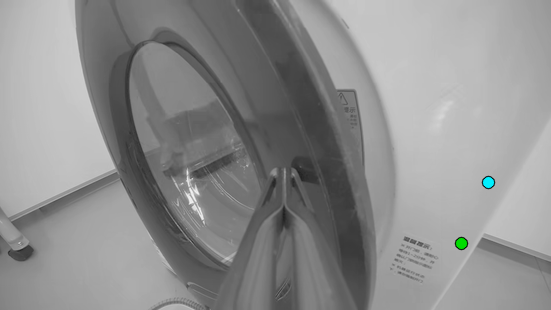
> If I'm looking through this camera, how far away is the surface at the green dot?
approximately 0.142 m
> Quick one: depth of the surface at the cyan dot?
approximately 0.121 m
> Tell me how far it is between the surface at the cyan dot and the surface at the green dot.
approximately 0.050 m
